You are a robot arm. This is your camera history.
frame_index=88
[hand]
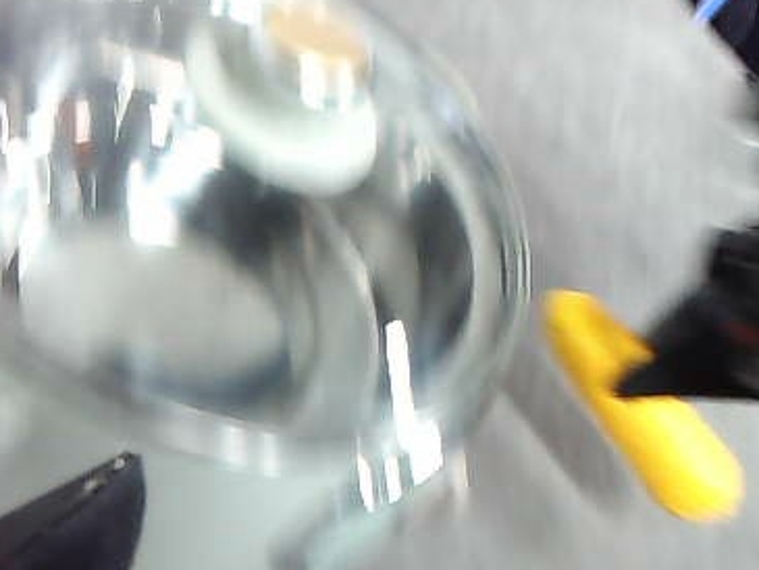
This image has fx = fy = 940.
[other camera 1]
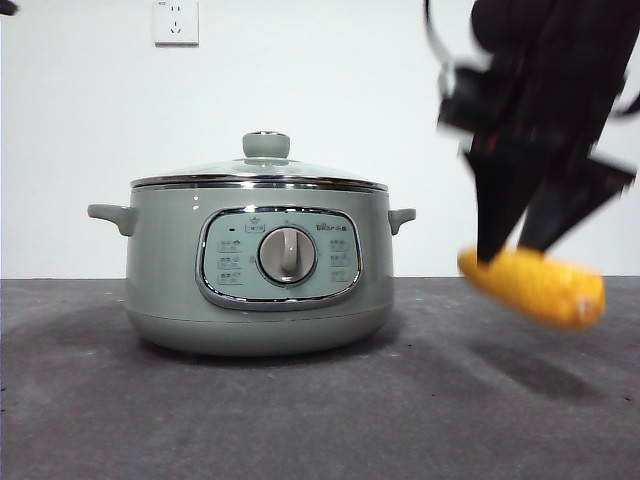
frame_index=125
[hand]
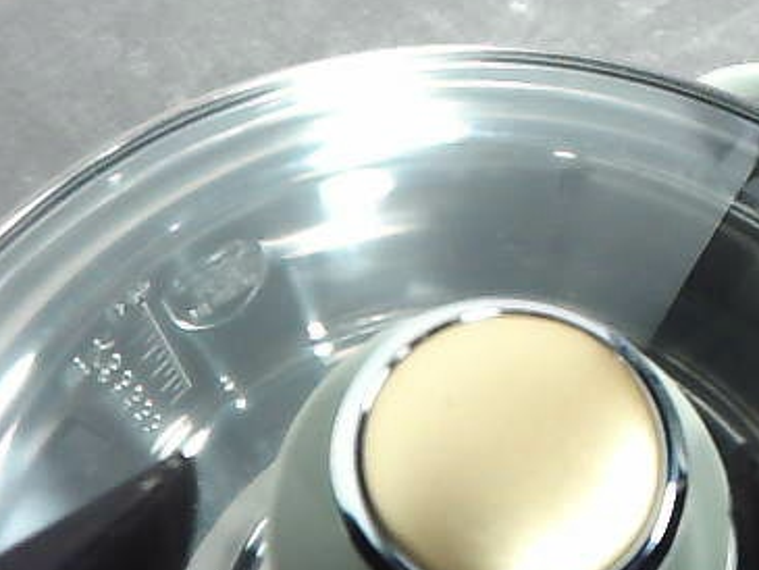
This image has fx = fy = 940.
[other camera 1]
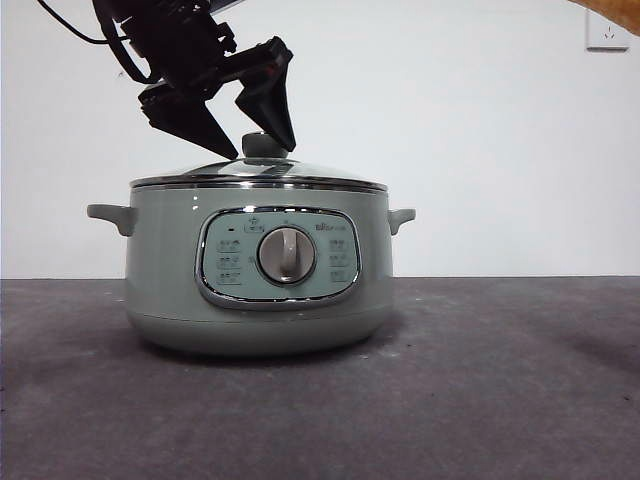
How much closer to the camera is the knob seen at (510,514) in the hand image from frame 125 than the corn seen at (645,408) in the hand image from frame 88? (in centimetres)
35.3 cm
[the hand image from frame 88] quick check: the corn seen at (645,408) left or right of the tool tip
right
